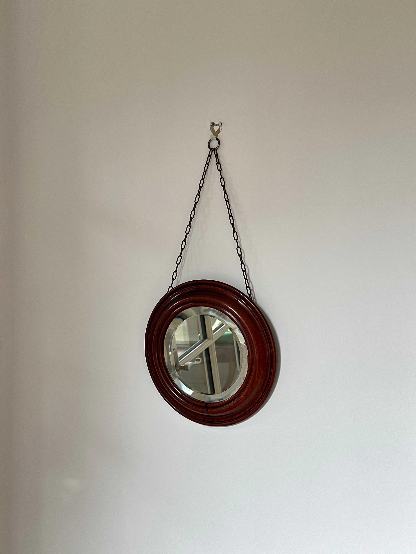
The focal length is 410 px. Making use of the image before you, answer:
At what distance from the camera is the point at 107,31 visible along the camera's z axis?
1.23 metres

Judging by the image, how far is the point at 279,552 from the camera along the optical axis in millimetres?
1060

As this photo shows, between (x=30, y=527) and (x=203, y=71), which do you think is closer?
(x=203, y=71)

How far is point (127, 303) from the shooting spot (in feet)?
4.03

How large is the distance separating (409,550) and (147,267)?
953mm

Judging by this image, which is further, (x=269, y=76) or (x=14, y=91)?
(x=14, y=91)

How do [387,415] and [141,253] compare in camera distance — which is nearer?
[387,415]

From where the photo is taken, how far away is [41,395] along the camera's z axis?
1.35 metres

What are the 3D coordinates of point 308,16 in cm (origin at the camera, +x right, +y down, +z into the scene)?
(25, -64, 101)

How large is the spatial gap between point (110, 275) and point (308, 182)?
0.63 metres

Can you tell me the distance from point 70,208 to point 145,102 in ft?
1.31

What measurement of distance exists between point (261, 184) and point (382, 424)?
65 cm

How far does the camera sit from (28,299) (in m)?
1.36

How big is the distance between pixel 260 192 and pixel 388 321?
45cm

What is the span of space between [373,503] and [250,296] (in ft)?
1.87

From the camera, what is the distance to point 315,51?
100 cm

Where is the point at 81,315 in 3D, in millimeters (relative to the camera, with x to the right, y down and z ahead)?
(-398, 121, 1288)

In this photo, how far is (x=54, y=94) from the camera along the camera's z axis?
1.30 metres

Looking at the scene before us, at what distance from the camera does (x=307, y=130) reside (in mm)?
1019

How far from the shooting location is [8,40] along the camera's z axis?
1.33 meters

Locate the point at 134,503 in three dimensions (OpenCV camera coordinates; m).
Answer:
(-0.22, 0.67, 1.22)
